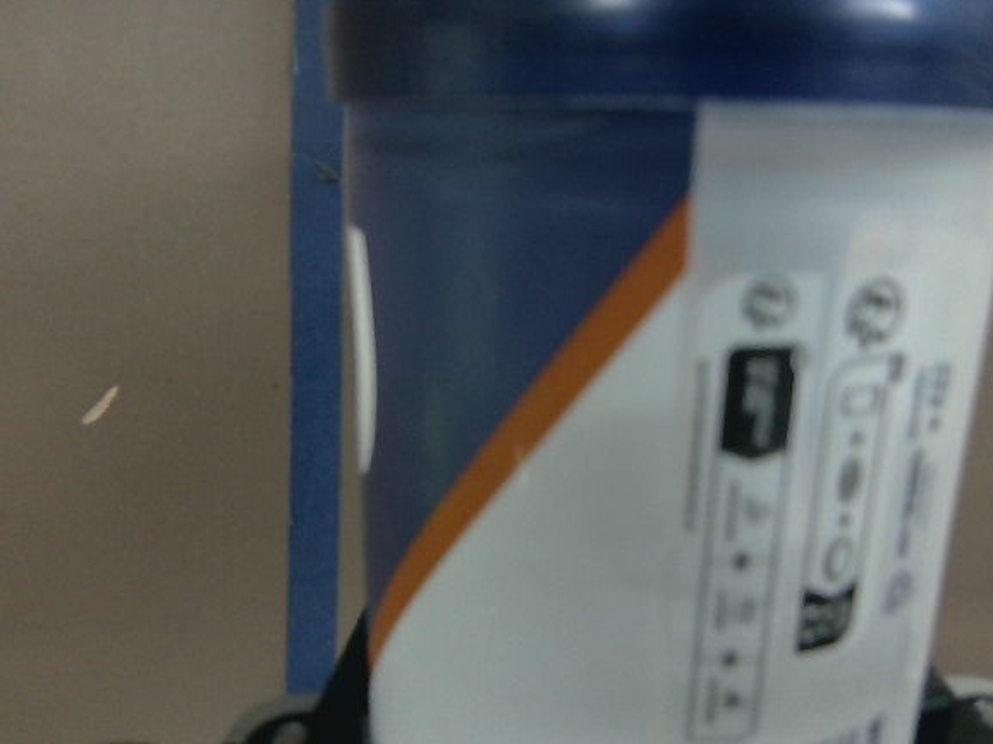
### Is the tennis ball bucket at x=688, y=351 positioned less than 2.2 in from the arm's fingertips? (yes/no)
no

